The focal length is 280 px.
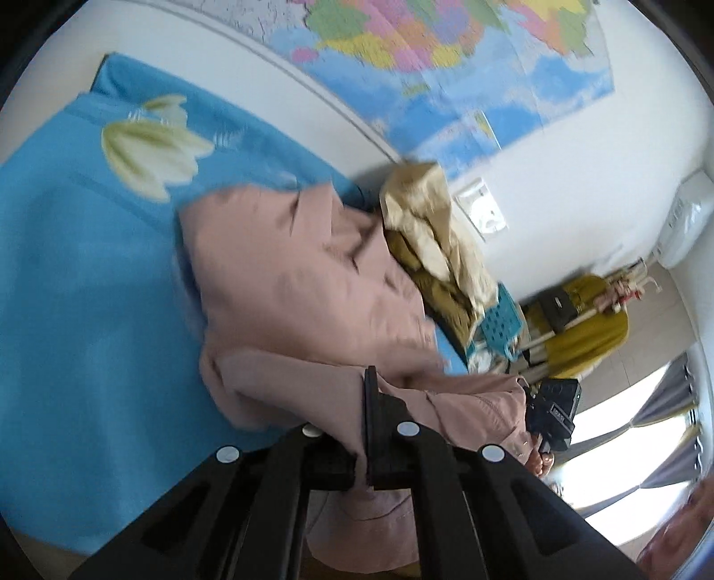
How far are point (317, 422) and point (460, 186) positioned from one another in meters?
0.587

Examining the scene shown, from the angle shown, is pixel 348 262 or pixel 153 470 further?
pixel 348 262

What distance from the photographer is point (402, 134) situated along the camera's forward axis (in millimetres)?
406

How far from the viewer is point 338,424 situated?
8.5 centimetres

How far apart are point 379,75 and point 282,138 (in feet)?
0.591

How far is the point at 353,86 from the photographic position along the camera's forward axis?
0.314 metres

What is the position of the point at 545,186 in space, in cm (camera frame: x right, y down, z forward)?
(49.8, -31.2, 55.3)

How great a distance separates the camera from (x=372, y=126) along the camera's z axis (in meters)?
0.385

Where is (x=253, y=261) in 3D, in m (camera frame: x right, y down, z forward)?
(-0.084, -0.035, 0.210)

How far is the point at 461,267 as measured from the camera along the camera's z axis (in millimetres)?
508

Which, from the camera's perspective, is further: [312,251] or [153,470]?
[312,251]

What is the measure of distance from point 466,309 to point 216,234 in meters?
0.529

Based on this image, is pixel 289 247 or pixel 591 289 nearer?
pixel 289 247

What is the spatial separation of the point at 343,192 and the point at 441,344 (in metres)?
0.349

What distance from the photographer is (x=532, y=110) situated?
35.8 centimetres

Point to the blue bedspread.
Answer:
[80,312]

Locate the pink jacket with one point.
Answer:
[313,286]

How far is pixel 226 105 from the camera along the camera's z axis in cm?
28.7

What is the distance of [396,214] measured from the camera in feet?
1.402
